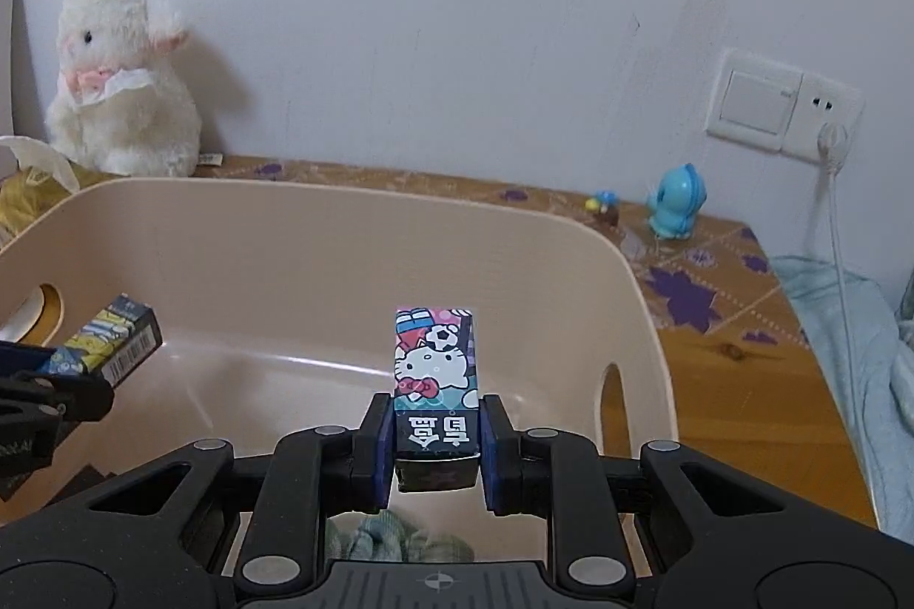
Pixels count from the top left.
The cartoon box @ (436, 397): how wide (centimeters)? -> 2.1 cm, roughly.
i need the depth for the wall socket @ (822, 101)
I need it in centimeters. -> Somewhere near 43.3 cm.
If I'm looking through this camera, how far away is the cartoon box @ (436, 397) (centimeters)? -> The cartoon box @ (436, 397) sits about 13.5 cm away.
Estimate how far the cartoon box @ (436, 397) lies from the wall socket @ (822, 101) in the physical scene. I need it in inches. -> The distance is about 20.8 in.
